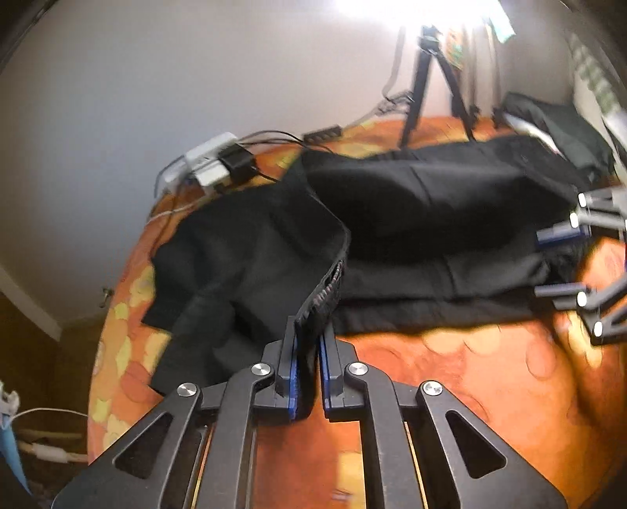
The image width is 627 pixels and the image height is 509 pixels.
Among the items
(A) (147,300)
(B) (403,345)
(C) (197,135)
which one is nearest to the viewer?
(B) (403,345)

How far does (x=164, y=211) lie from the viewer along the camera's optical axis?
1.307ft

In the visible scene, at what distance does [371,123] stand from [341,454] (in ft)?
1.69

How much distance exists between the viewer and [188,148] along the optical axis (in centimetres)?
40.5

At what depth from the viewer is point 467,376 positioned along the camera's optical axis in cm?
11.0

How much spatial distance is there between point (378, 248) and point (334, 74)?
0.37m

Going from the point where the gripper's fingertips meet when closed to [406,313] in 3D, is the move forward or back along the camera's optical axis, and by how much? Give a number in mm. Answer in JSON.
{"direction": "forward", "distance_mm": 22}

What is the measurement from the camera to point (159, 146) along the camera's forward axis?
0.38 metres

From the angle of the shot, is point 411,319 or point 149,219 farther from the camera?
point 149,219

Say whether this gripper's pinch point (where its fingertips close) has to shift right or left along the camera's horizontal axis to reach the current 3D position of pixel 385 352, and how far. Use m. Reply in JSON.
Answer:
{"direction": "right", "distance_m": 0.050}

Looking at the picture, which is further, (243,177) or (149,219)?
(149,219)

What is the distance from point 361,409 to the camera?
0.209ft

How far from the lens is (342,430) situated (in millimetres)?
113

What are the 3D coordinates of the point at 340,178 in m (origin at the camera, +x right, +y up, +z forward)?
(0.024, 0.058, 0.167)

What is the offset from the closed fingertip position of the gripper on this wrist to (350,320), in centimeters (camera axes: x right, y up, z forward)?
(3.0, -0.8, 3.1)

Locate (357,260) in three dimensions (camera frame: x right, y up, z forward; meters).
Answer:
(0.040, -0.001, 0.190)

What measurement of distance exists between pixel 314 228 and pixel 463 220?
11.5 centimetres

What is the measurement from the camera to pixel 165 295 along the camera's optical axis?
231 millimetres

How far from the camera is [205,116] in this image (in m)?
0.37

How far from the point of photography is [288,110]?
389mm

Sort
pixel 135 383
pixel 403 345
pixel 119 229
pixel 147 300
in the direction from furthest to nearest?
pixel 119 229 → pixel 147 300 → pixel 135 383 → pixel 403 345

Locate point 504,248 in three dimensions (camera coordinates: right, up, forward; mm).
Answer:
(170, 9, 156)

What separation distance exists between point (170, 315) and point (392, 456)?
0.23 m

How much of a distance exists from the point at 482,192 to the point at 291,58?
14.97 inches

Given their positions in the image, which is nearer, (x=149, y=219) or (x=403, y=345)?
(x=403, y=345)

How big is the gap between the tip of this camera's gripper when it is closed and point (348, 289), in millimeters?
58

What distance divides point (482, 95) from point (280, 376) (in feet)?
2.19
